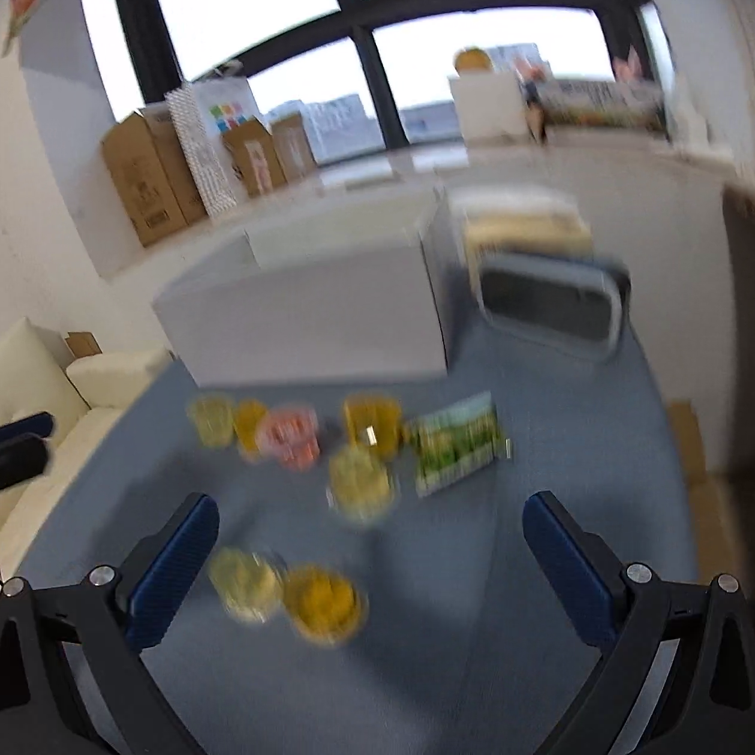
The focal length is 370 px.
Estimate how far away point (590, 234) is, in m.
0.290
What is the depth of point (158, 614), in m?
0.064
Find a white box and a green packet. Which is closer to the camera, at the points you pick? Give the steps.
White box: at (372, 309), depth ≈ 27.4 cm
Green packet: at (458, 439), depth ≈ 20.7 cm
Compare the depths: 20.7 < 27.4
Closer: green packet
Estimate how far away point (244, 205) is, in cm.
74.6
